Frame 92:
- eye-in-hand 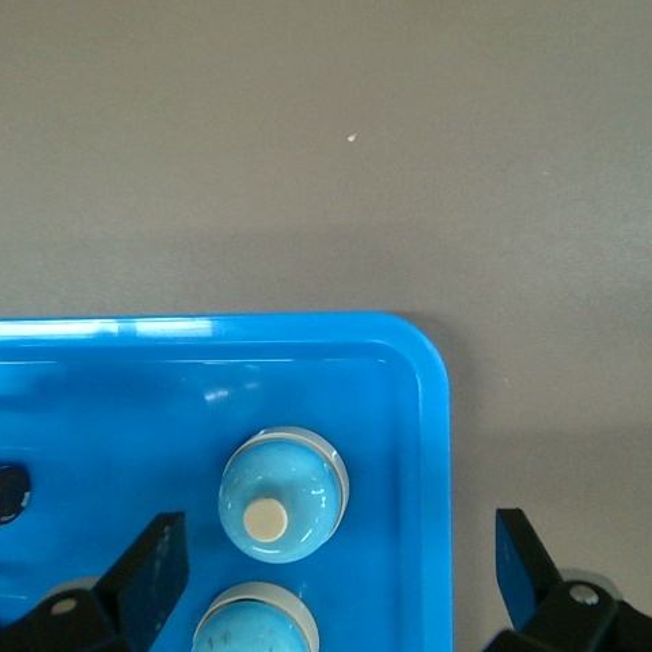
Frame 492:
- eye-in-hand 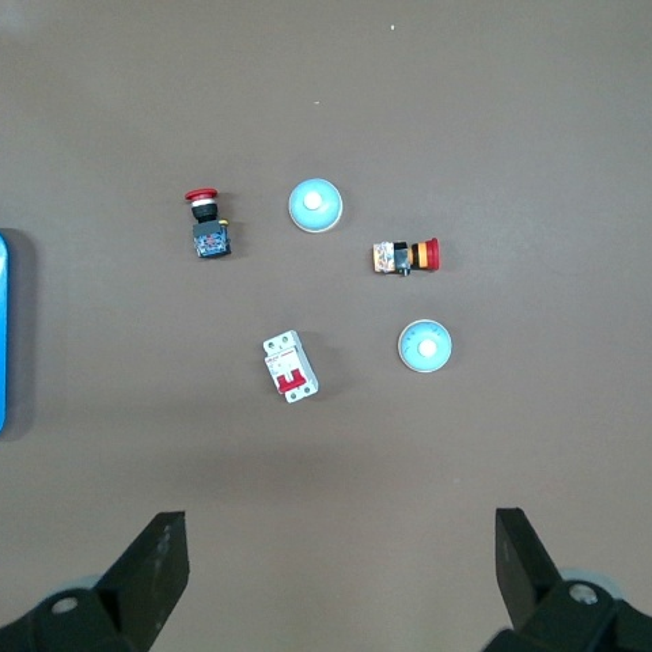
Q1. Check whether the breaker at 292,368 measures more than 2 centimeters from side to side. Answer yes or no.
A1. Yes

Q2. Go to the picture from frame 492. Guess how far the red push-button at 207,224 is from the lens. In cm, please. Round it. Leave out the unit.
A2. 61

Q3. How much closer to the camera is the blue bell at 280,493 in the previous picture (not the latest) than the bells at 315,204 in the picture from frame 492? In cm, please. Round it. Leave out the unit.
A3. 37

